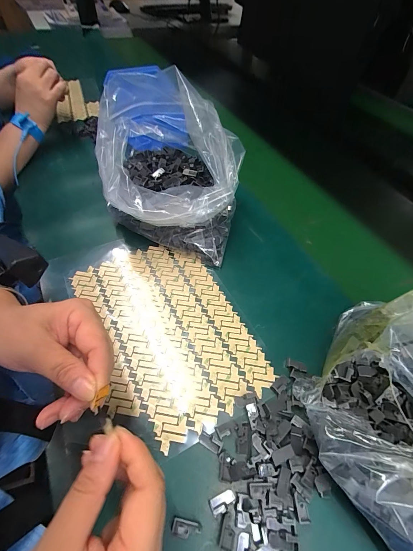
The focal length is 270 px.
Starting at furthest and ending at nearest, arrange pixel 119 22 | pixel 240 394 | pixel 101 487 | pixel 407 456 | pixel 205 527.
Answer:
pixel 119 22, pixel 240 394, pixel 205 527, pixel 407 456, pixel 101 487

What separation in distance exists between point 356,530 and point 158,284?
0.29 m

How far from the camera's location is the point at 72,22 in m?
0.89

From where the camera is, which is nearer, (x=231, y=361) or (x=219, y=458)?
(x=219, y=458)

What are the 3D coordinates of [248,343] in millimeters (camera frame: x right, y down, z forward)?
(47, 76, 298)

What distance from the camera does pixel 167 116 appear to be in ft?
1.16

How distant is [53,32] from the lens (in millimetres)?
938

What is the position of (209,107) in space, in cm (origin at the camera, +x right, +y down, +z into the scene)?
(0.3, -20.4, 32.5)

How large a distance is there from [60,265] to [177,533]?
30.9 centimetres

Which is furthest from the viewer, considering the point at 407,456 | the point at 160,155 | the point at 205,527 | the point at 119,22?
the point at 119,22

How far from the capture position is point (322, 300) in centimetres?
33.4

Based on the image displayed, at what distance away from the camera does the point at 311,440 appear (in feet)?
0.79

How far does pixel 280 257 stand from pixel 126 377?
24.9cm

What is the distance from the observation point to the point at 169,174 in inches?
15.26

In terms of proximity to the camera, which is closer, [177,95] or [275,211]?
[177,95]

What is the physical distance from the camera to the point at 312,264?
371 millimetres

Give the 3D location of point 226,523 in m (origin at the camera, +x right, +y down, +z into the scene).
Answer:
(0.016, 0.196, 0.211)

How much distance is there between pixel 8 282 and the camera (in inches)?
9.99

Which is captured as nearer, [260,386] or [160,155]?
[260,386]

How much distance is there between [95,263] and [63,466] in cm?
22.4

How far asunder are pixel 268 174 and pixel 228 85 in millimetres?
611

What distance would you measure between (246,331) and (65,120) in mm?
588

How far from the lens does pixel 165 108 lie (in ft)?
1.14
